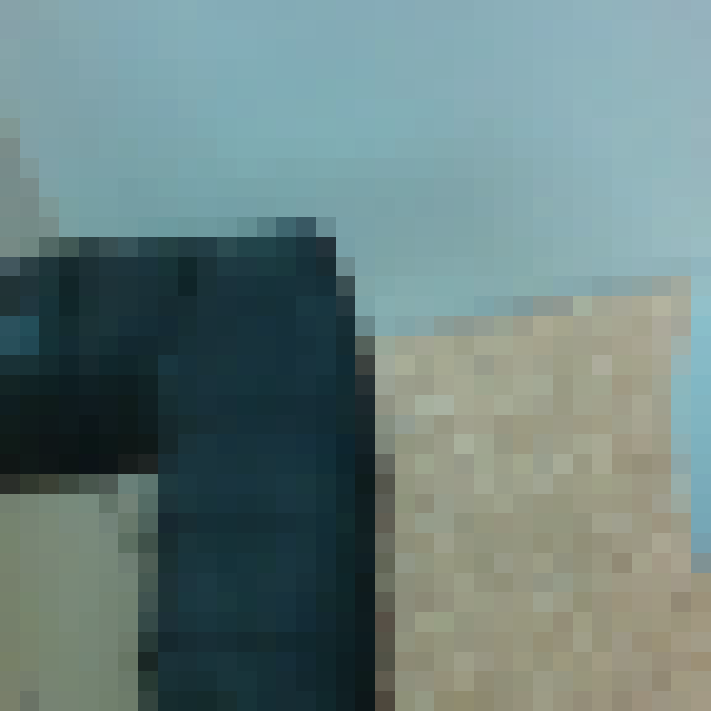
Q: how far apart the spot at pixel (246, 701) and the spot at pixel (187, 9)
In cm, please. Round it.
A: 21 cm
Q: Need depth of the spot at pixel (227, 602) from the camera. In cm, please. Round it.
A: 24 cm
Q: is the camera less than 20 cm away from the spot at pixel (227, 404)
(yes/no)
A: no
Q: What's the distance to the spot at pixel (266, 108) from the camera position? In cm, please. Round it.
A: 43 cm
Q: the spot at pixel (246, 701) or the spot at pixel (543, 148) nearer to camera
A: the spot at pixel (246, 701)
